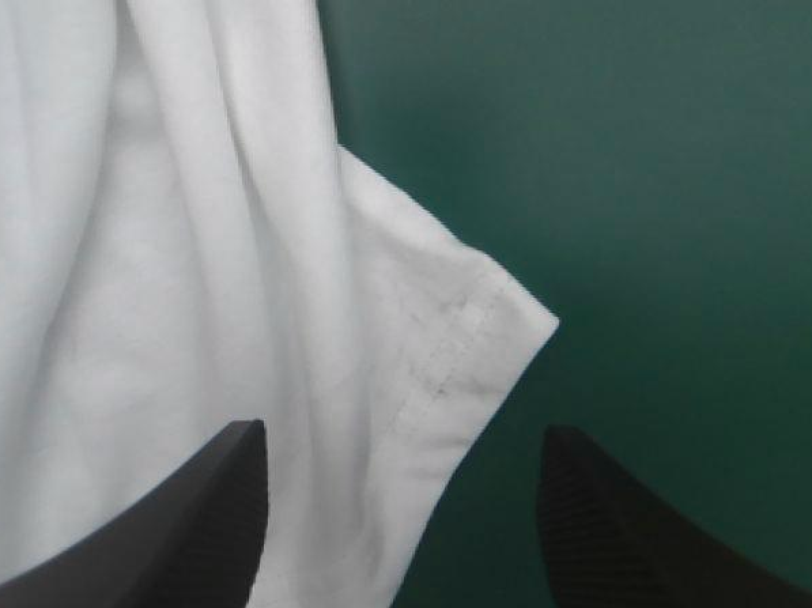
Question: How far do I shift left or right to line up with the T-shirt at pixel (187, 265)? Use centimeters.
Answer: left: 5.4

Question: Along the gripper's own up/down axis, how far is the T-shirt from the gripper's pointing line? Use centimeters.
Answer: up: 2.1

Question: fingertips to the T-shirt, forward component along the approach axis only? Use centimeters. Number only.
Answer: 5.7

